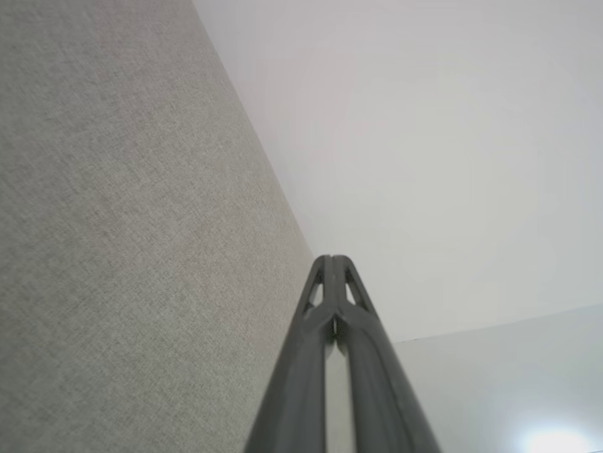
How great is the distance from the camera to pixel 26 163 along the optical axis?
0.487 feet

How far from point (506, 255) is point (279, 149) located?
0.52 meters

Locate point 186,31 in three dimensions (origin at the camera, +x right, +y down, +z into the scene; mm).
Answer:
(-113, -193, 307)

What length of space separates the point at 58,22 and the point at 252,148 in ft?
0.67

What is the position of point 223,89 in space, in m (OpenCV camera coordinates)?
(-0.084, -0.150, 0.341)

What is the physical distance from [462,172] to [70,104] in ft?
1.82

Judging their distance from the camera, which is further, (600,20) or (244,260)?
(600,20)

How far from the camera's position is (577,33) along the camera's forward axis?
374mm

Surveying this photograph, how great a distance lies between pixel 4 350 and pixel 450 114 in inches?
22.36

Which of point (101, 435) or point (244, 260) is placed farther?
point (244, 260)

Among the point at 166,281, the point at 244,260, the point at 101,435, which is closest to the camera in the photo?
the point at 101,435

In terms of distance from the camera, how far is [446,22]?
422 mm

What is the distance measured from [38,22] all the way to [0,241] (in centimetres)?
12.3

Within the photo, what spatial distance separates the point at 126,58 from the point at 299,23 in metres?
0.34

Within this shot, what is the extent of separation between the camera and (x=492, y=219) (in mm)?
570

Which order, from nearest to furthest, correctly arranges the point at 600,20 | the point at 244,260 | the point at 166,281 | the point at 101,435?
the point at 101,435 → the point at 166,281 → the point at 244,260 → the point at 600,20

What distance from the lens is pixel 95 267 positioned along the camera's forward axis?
0.541ft

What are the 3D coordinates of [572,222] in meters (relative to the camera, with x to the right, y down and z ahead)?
(0.525, -0.007, 0.532)

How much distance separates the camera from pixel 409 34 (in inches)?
17.51

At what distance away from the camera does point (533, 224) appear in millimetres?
555

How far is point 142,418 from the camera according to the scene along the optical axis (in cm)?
16.8

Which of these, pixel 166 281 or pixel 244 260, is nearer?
pixel 166 281

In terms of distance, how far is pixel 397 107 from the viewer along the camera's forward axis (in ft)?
1.65
